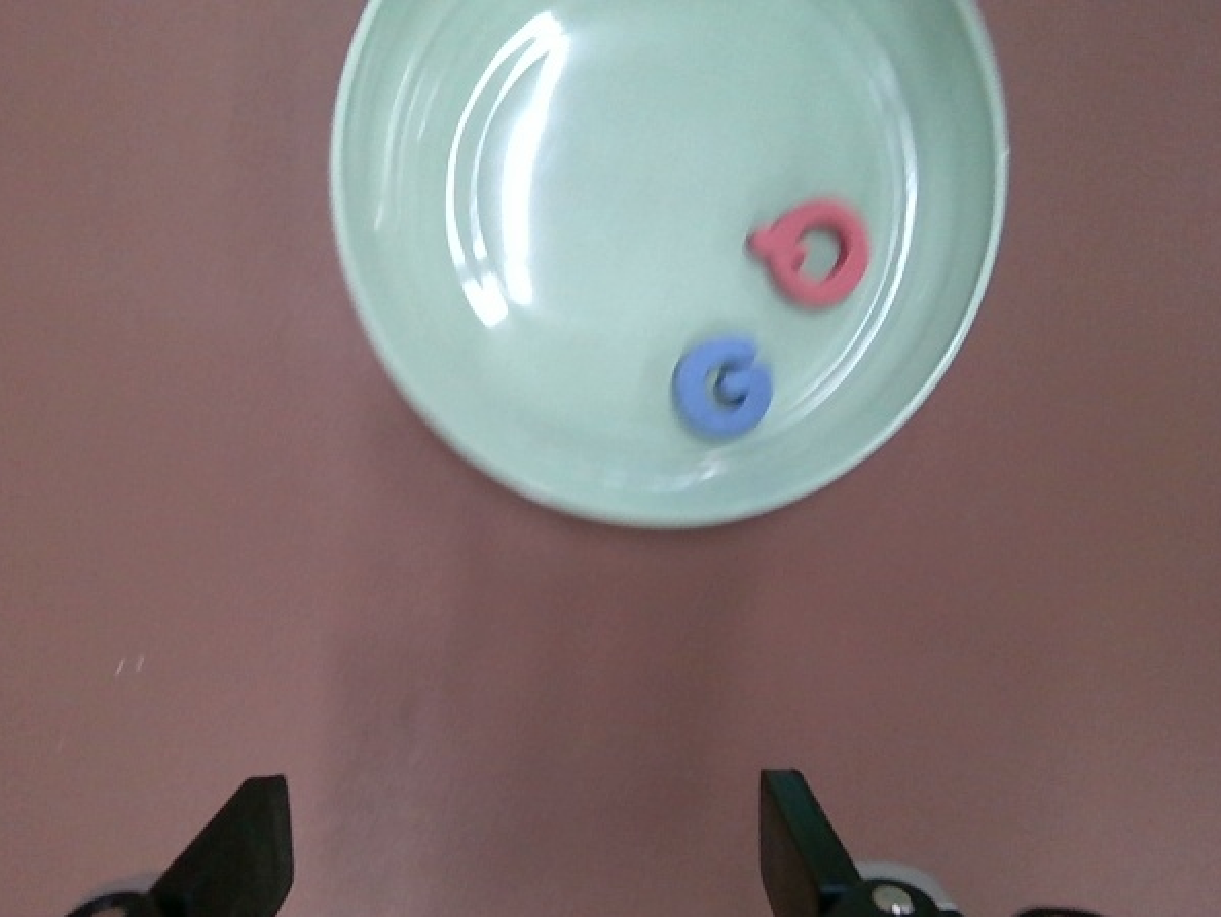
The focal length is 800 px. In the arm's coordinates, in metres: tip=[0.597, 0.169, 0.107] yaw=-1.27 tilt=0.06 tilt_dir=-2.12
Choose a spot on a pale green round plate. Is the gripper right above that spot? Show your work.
Pale green round plate: at (669, 264)
Where the gripper would land: (531, 618)
Gap right in the image ≈ 0.047 m
Gap up in the image ≈ 0.117 m
Image right, in the arm's axes = (cos(yaw), sin(yaw)) = (cos(-1.27), sin(-1.27)) = (0.296, -0.955)
Image up, in the arm's axes = (-sin(yaw), cos(yaw)) = (0.955, 0.296)
Move = gap right * image right + gap up * image up = 0.047 * (0.296, -0.955) + 0.117 * (0.955, 0.296) = (0.126, -0.010) m
Target = tip + move = (0.597, 0.169) + (0.126, -0.010) = (0.723, 0.159) m
Distance to move = sqrt(0.126^2 + (-0.010)^2) = 0.126 m
Lined up (within 0.02 m)? 0.126 >= 0.02, so no
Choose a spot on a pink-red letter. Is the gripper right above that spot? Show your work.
Pink-red letter: at (815, 251)
Where the gripper would land: (531, 618)
Gap right in the image ≈ 0.094 m
Gap up in the image ≈ 0.122 m
Image right, in the arm's axes = (cos(yaw), sin(yaw)) = (cos(-1.27), sin(-1.27)) = (0.296, -0.955)
Image up, in the arm's axes = (-sin(yaw), cos(yaw)) = (0.955, 0.296)
Move = gap right * image right + gap up * image up = 0.094 * (0.296, -0.955) + 0.122 * (0.955, 0.296) = (0.144, -0.054) m
Target = tip + move = (0.597, 0.169) + (0.144, -0.054) = (0.741, 0.115) m
Distance to move = sqrt(0.144^2 + (-0.054)^2) = 0.154 m
Lined up (within 0.02 m)? 0.154 >= 0.02, so no
